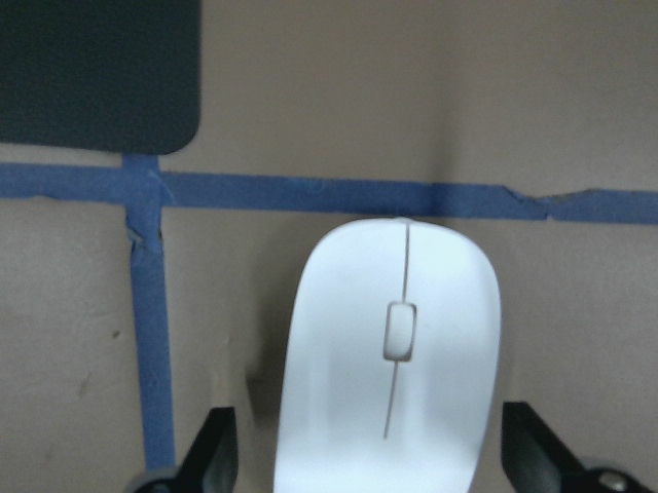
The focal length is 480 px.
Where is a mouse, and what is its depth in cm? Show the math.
Pixel: (392, 353)
Opposite edges: (287, 350), (496, 371)
Apparent size = √((496 − 287)² + (371 − 350)²) = 210 px
True size ≈ 5.7 cm
Depth = focal length × true size ÷ apparent size = 480 × 5.7 ÷ 210 = 13.0 cm
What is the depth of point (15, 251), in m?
0.14
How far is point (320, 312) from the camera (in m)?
0.13
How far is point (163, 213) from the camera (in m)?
0.14
